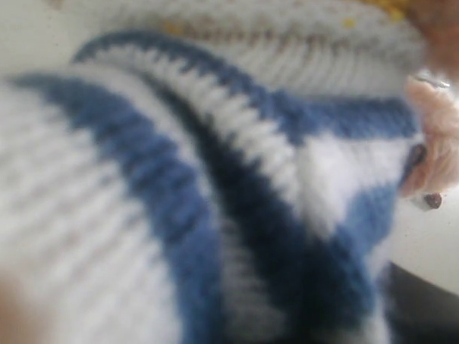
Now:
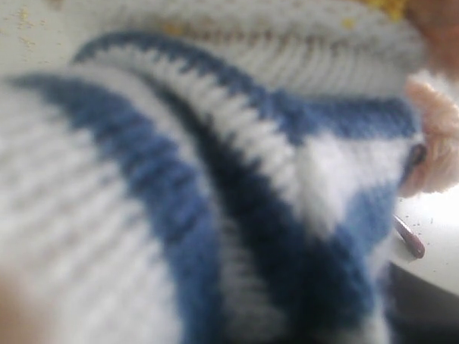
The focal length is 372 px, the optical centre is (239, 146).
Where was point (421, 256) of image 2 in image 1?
[437, 206]
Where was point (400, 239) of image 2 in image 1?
hidden
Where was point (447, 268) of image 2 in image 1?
out of view
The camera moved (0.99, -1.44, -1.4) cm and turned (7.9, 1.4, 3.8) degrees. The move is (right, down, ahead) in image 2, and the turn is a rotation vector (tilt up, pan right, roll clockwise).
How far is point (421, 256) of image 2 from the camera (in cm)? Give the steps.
Match in image 1: (437, 206)
Lens distortion: small
Corrected for the turn = (437, 206) rotated by (-7.9, -1.4, -3.8) degrees = (436, 246)
Shift in x = 436 - 421 = 15 px
Pixels from centre = 436 - 239 = 197 px
Depth = (focal length * move right - pixels from centre * move ahead) / shift = (372 * 0.99 - 197 * (-1.4)) / 15 = (368.28 - (-275.8)) / 15 = 644.08 / 15 = 42.9 cm
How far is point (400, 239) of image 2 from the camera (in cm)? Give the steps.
Match in image 1: hidden, so can't triangulate
Estimated depth ≈ 41.7 cm
